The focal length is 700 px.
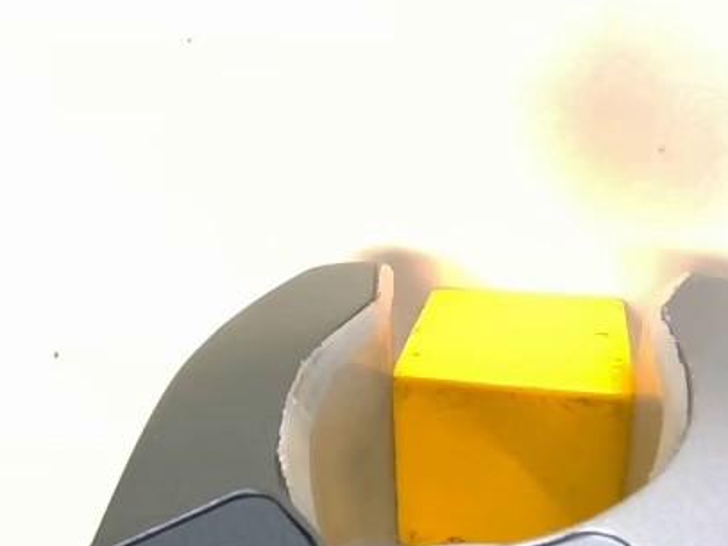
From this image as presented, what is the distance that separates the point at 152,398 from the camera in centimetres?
19.1

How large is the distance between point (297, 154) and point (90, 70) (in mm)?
50

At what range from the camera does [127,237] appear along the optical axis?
0.173 meters

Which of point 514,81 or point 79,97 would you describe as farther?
point 79,97

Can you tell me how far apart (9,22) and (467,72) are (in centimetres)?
10.2

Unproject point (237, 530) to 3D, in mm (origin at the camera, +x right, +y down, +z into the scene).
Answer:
(-13, 26, 69)

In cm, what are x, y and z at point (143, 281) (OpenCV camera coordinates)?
(-5.5, 0.2, 17.7)

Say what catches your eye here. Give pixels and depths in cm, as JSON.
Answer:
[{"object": "yellow cube", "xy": [516, 412], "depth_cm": 11.0}]

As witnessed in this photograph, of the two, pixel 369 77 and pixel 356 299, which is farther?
pixel 369 77

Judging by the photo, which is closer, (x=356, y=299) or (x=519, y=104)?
(x=356, y=299)

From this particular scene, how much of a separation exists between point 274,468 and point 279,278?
0.092m

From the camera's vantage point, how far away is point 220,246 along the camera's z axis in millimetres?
167

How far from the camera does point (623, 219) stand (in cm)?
13.9

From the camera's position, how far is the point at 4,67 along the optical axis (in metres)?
0.165

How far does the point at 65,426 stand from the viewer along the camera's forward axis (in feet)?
0.673

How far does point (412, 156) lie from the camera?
146mm

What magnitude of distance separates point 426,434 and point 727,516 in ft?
0.198

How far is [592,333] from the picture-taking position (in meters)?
0.124
